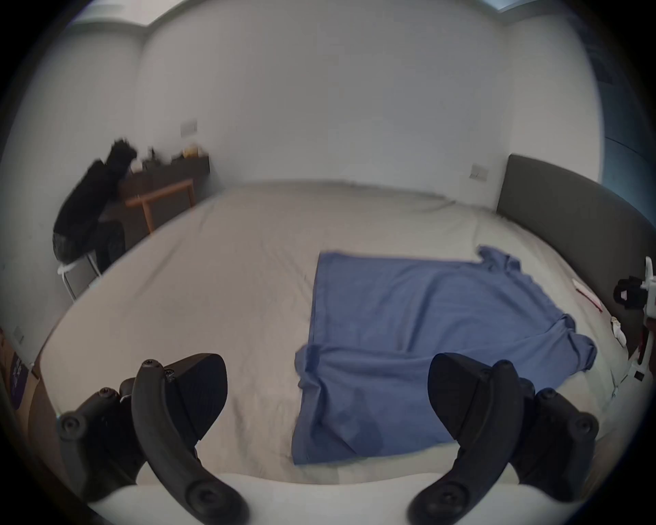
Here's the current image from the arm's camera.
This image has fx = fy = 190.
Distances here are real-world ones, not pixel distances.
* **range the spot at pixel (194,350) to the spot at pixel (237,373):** 8.0cm
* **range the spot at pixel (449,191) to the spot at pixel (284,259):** 132.8cm
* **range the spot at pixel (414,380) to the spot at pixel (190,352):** 30.6cm
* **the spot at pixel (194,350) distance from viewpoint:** 21.9cm
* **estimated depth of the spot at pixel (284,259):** 42.6cm
